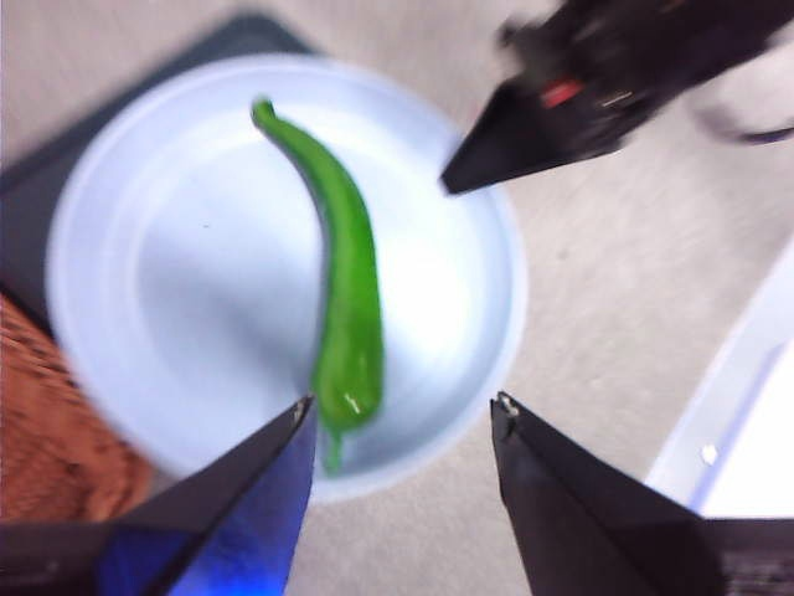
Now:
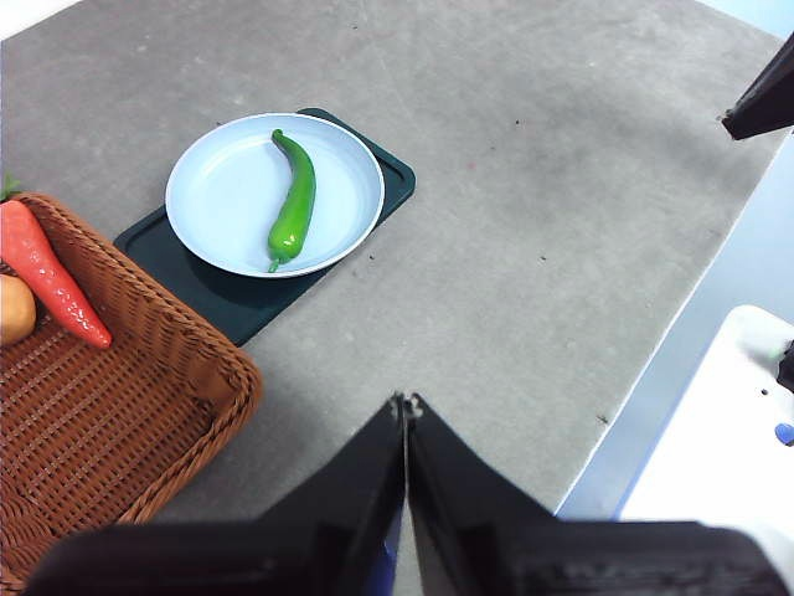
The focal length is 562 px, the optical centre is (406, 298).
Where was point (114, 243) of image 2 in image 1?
out of view
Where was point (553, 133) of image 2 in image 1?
hidden
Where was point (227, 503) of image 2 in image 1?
out of view
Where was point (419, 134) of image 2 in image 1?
[405, 58]
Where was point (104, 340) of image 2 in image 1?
out of view
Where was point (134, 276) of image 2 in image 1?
out of view
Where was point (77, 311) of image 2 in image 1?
out of view
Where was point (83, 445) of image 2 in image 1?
out of view
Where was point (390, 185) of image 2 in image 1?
hidden
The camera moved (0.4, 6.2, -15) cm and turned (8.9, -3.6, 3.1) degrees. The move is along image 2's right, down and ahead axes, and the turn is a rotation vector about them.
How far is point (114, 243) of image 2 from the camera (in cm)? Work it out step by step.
Same point in image 1: out of view, so can't triangulate
Depth by eye ≈ 51.6 cm
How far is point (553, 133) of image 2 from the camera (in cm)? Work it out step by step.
Same point in image 1: hidden, so can't triangulate
Depth by eye ≈ 63.2 cm
